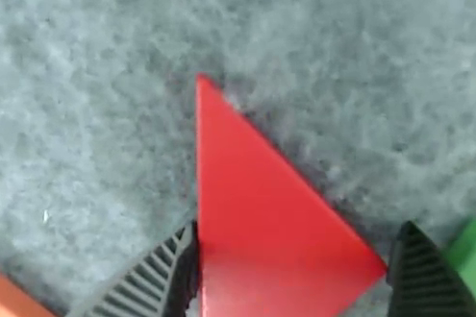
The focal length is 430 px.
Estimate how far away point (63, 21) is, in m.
0.099
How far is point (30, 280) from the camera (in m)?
0.120
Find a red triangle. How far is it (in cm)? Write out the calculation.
Location: (285, 264)
Edge pixels: (200, 242), (361, 239)
Apparent size = √((361 - 200)² + (242 - 239)²) = 161 px
Actual size ≈ 4.1 cm
Depth = focal length · actual size / apparent size = 430 · 4.1 / 161 = 11.0 cm
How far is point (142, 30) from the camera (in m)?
0.100
